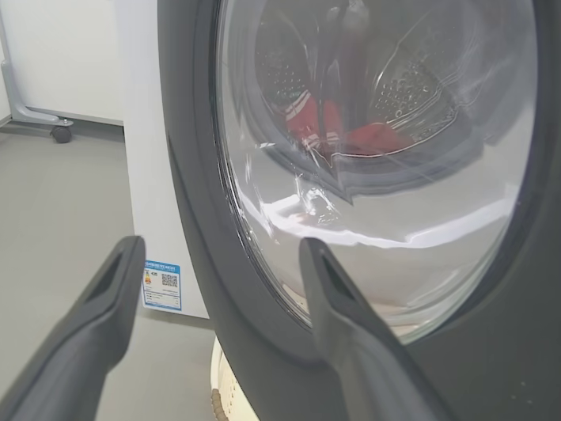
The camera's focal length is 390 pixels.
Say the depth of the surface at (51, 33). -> Maybe 85.9cm.
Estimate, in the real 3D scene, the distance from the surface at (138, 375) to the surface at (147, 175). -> They're about 29.8cm apart.
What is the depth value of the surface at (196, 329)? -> Roughly 62.3cm from the viewpoint.
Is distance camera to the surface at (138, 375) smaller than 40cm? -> no
